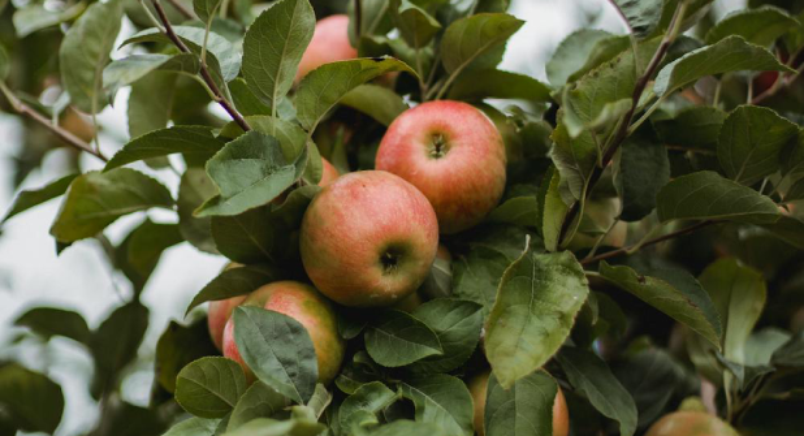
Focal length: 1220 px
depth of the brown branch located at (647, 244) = 70.9 centimeters
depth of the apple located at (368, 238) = 63.7 centimeters
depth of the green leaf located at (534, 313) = 59.3 centimeters
